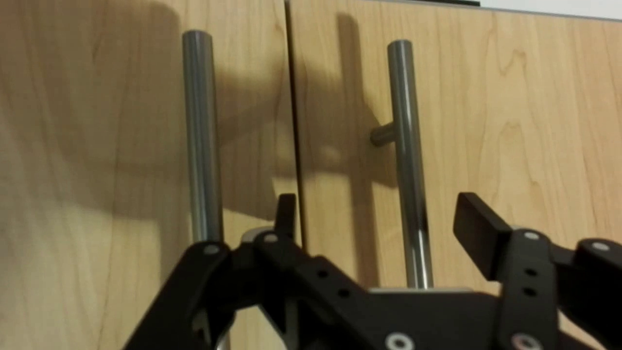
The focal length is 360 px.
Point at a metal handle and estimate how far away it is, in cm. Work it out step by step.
Pixel: (206, 202)
Edges: (187, 136), (217, 135)
Span in the image = √((217 − 187)² + (136 − 135)²) = 30 px
True span ≈ 1.1 cm
Distance from the camera = focal length × true span ÷ span in the image = 360 × 1.1 ÷ 30 = 13.2 cm
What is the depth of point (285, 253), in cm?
11.1
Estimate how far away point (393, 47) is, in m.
0.17
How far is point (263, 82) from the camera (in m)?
0.18
